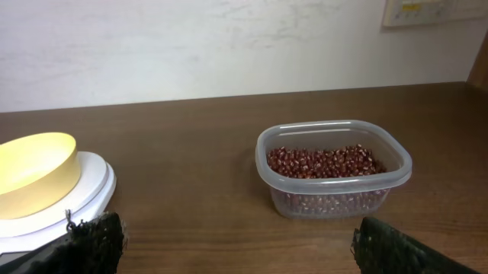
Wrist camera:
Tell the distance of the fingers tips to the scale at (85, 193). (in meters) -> About 0.281 m.
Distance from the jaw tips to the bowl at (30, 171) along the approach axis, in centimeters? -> About 20.4 cm.
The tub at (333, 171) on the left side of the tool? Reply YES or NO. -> NO.
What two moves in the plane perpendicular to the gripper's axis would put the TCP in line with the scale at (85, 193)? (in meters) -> Left 0.192 m, down 0.116 m.
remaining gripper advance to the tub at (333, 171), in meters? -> About 0.180 m.
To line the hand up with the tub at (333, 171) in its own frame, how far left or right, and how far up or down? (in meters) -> Right 0.108 m, down 0.089 m.
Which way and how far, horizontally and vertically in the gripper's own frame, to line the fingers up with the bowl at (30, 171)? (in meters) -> Left 0.283 m, down 0.107 m.
